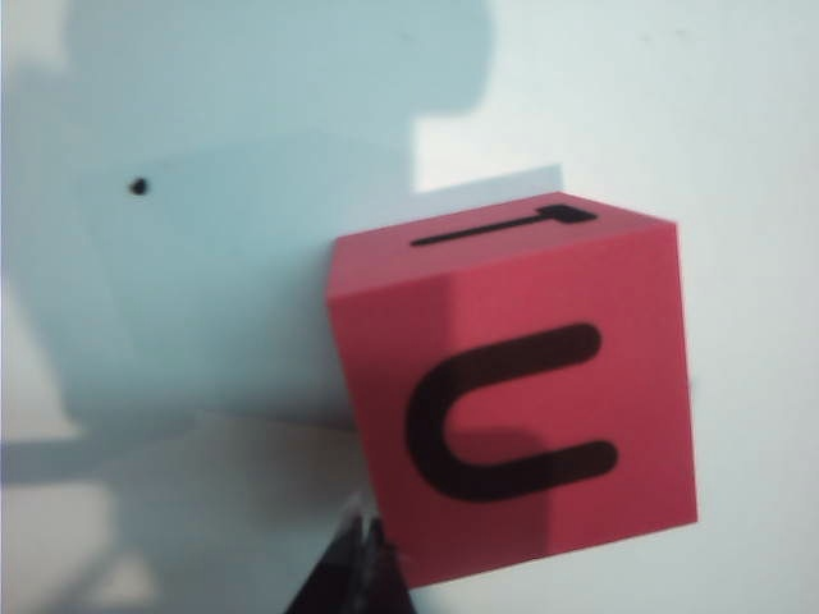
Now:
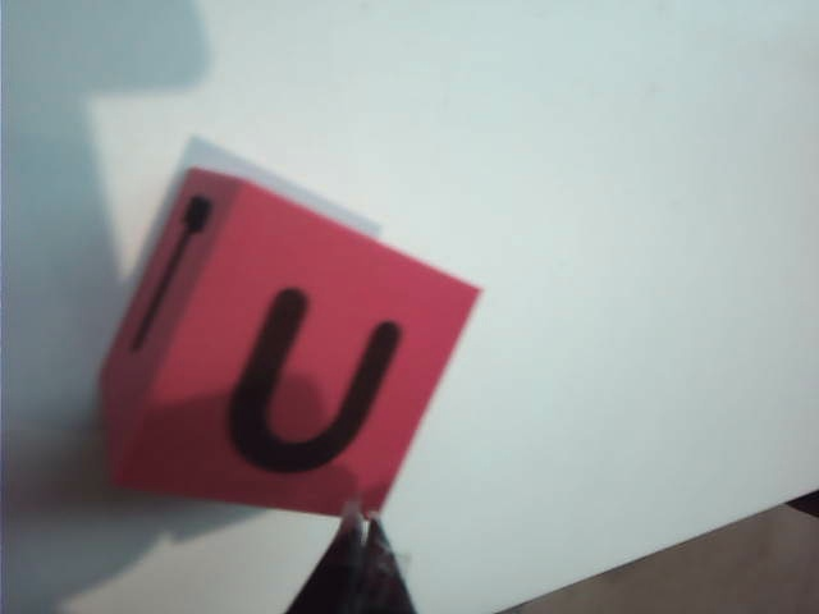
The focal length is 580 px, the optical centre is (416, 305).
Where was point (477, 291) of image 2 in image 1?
moved
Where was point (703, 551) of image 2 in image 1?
out of view
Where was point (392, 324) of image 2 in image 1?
moved
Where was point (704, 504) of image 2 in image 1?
out of view
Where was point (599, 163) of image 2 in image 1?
out of view
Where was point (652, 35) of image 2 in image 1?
out of view
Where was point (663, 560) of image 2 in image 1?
out of view
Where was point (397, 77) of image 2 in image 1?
out of view
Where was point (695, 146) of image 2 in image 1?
out of view
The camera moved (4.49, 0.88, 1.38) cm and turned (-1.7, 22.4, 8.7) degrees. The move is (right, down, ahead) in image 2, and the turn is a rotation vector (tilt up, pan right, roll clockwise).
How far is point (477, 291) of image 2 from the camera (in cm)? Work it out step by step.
In image 1: it moved, so can't triangulate
Depth by eye ≈ 11.6 cm
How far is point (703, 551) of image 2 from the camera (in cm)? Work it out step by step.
In image 1: out of view, so can't triangulate
Depth by eye ≈ 103.4 cm
